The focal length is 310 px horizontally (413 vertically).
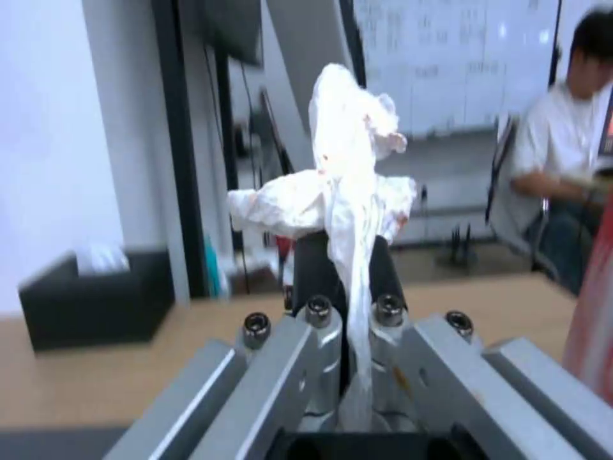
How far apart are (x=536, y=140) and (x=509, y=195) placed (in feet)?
0.79

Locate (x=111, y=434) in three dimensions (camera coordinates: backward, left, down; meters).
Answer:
(-0.394, 0.251, 0.197)

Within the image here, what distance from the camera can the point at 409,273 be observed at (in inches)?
102.61

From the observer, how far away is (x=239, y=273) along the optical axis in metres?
1.05

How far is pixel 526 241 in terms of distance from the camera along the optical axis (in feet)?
5.53

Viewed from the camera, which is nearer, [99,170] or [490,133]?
[99,170]

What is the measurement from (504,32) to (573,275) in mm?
1772

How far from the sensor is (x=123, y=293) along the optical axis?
0.52 m

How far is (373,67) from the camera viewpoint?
8.311 ft

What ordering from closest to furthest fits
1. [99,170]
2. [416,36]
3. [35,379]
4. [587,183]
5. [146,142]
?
[35,379] → [99,170] → [146,142] → [587,183] → [416,36]

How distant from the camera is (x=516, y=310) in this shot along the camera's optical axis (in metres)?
0.57

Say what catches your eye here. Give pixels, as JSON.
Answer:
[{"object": "stained tissue", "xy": [345, 172]}]

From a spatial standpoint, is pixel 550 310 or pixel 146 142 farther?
pixel 146 142

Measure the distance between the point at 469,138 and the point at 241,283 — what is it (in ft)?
8.46

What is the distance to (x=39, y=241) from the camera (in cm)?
63.1

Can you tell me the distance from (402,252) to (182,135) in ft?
8.28

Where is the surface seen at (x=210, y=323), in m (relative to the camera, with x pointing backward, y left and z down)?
(-0.599, 0.188, 0.137)

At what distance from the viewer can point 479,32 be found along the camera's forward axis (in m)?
2.51
